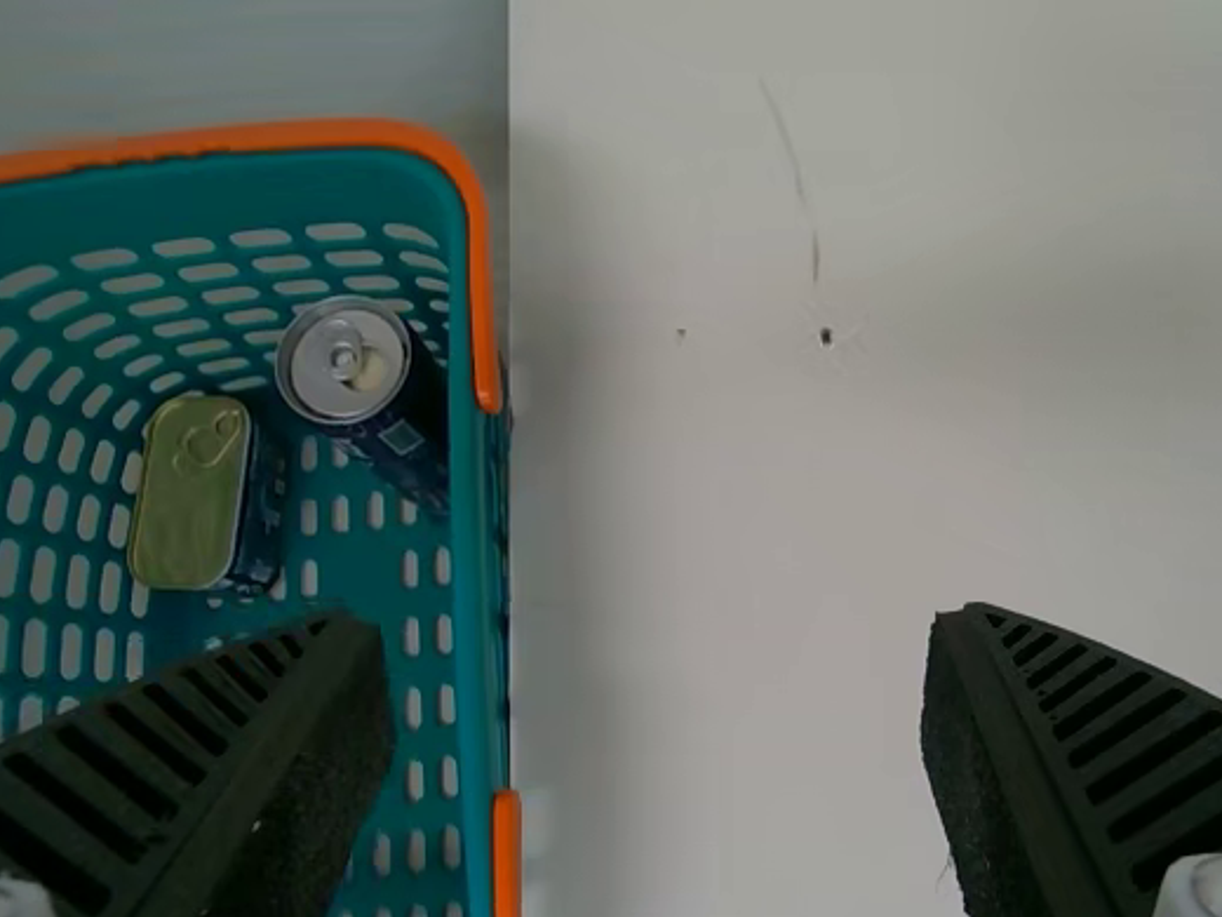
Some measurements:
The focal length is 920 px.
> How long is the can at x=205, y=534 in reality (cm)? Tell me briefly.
Around 10.1cm, longest side.
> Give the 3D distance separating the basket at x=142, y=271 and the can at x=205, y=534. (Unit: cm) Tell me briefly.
Around 12.7cm, point to point.
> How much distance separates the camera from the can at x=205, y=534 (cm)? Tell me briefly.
Estimated at 45.3cm.
